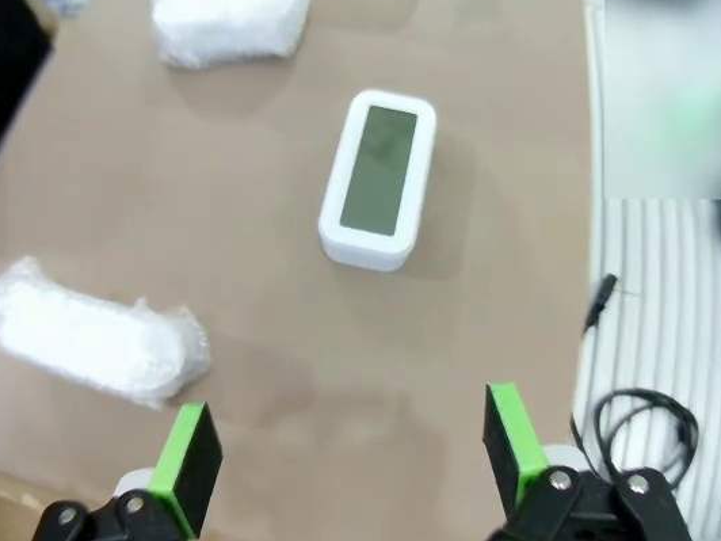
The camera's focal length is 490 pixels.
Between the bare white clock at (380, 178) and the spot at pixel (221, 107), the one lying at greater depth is the spot at pixel (221, 107).
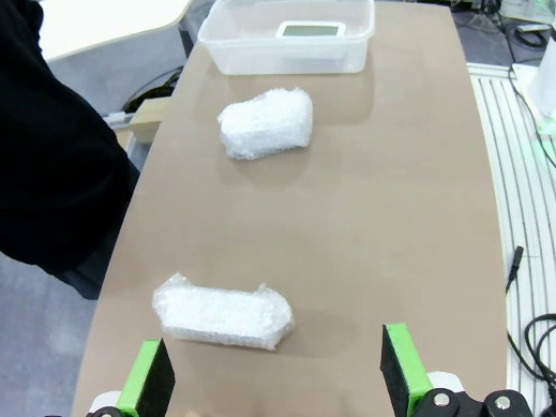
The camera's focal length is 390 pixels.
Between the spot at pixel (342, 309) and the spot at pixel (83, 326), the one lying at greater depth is the spot at pixel (83, 326).
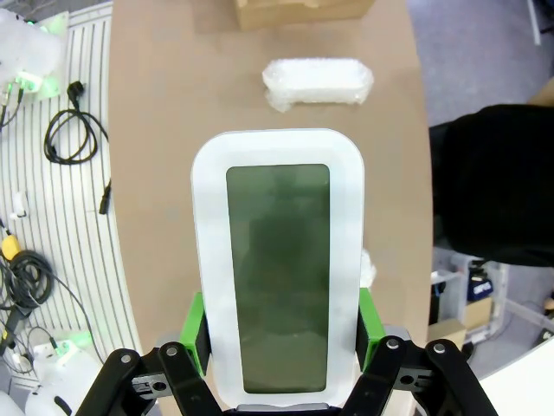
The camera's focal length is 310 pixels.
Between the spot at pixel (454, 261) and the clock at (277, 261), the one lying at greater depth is the spot at pixel (454, 261).
